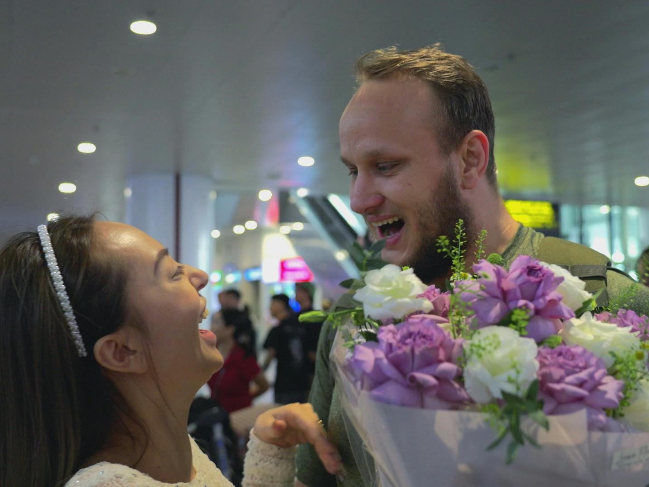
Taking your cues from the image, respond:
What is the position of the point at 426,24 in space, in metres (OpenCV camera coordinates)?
(0.74, -1.59, 5.25)

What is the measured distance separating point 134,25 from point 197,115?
2.46 meters

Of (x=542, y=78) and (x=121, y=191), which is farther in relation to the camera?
(x=121, y=191)

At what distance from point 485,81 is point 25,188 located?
8.26 meters

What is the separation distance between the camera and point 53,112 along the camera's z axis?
24.5ft

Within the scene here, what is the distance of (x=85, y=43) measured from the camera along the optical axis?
220 inches

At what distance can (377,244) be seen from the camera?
1.23m

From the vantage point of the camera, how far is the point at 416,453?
0.87 m

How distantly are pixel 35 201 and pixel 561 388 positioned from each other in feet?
44.9

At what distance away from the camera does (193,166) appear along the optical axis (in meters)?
10.4

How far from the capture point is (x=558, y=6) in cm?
494

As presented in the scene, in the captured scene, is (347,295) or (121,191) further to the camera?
(121,191)

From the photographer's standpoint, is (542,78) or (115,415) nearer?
(115,415)

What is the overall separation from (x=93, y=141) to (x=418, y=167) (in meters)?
7.91

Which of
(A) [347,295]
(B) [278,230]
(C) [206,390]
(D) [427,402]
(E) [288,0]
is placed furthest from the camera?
(B) [278,230]

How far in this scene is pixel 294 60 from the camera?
6072 mm

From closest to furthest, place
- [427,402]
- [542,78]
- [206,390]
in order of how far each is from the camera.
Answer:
[427,402] < [542,78] < [206,390]

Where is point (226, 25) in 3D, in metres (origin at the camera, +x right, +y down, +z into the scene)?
(-0.72, -1.59, 5.29)

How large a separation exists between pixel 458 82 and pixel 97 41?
15.0 feet

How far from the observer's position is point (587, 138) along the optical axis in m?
8.88

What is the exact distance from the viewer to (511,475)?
2.75ft

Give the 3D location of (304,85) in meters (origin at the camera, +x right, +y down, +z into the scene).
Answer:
(-0.18, -1.47, 6.75)

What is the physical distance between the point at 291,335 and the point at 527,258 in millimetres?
6627
